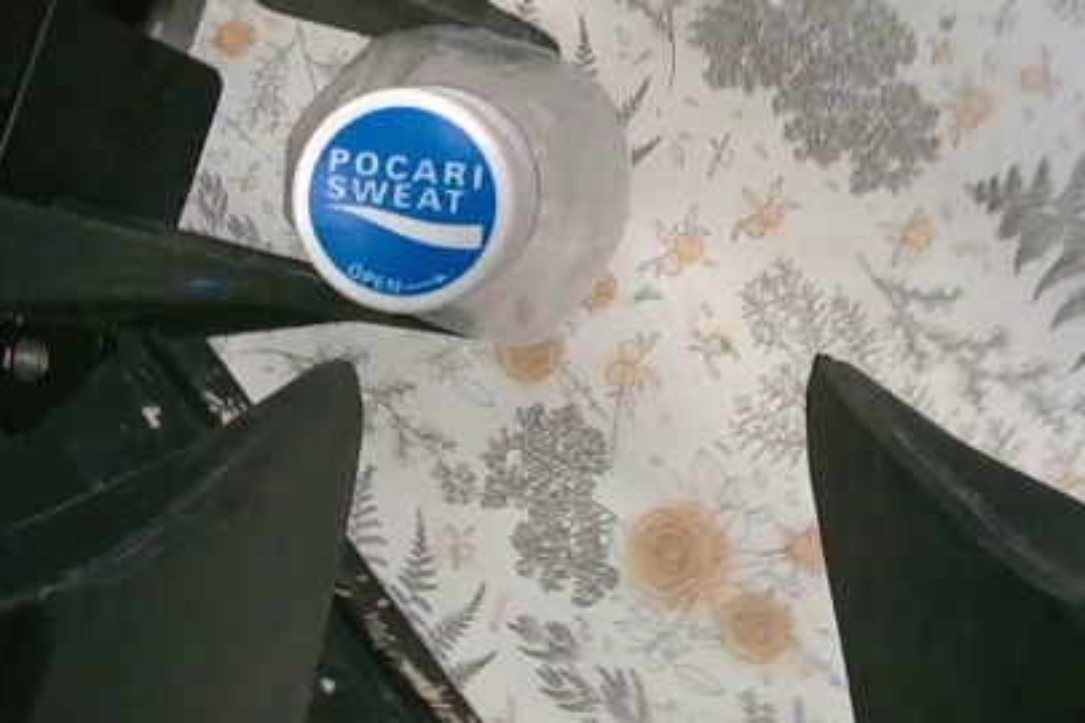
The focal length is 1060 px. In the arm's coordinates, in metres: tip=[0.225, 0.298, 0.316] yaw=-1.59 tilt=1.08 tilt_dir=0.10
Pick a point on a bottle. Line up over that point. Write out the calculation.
Bottle: pixel (459, 167)
Spot straight below the gripper: (747, 434)
Error right in the image ≈ -0.009 m
Error up in the image ≈ 0.026 m
Image right, in the arm's axes = (cos(yaw), sin(yaw)) = (cos(-1.59), sin(-1.59)) = (-0.019, -1.000)
Image up, in the arm's axes = (-sin(yaw), cos(yaw)) = (1.000, -0.019)
Move = error right · image right + error up · image up = -0.009 · (-0.019, -1.000) + 0.026 · (1.000, -0.019) = (0.026, 0.009) m
Goal = tip + move = (0.225, 0.298) + (0.026, 0.009) = (0.251, 0.307) m
Length of the move = √(0.026² + 0.009²) = 0.028 m
Lined up already (within 0.02 m)? 0.028 ≥ 0.02, so no
